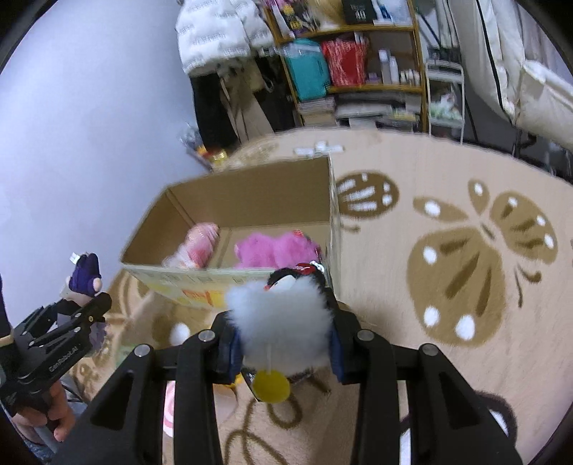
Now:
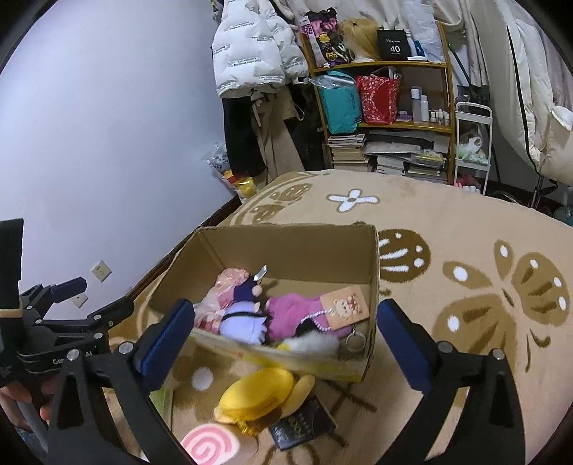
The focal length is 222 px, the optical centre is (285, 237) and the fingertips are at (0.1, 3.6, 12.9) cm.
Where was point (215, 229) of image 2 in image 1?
[180, 184]
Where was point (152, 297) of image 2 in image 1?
[125, 253]
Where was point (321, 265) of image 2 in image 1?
[283, 205]
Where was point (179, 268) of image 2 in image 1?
[149, 226]
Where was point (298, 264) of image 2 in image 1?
[261, 207]
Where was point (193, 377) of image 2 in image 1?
[170, 335]
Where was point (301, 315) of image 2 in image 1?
[265, 252]
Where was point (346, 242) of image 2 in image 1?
[302, 176]
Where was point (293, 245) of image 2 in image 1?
[252, 187]
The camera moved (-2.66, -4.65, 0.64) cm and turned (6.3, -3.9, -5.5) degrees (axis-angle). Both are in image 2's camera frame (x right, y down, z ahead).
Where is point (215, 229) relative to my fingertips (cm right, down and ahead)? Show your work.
Match in image 1: (180, 184)
Lens distortion: too large to triangulate
Depth by eye ≈ 29.7 cm
Right of the camera ≈ -9.7 cm
Down from the camera ≈ -1.1 cm
From the fingertips = (right, down, depth) - fingertips = (-9.7, -1.1, 29.7) - (0.1, 3.6, 12.9) = (-9.8, -4.7, 16.8) cm
Between the fingers? no
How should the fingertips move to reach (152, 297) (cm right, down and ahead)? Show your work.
Match in image 1: (125, 253)
Lens distortion: too large to triangulate
Depth by eye ≈ 22.6 cm
Right of the camera ≈ -16.1 cm
Down from the camera ≈ 7.2 cm
From the fingertips = (right, down, depth) - fingertips = (-16.1, 7.2, 22.6) - (0.1, 3.6, 12.9) = (-16.2, 3.6, 9.7) cm
Between the fingers? no
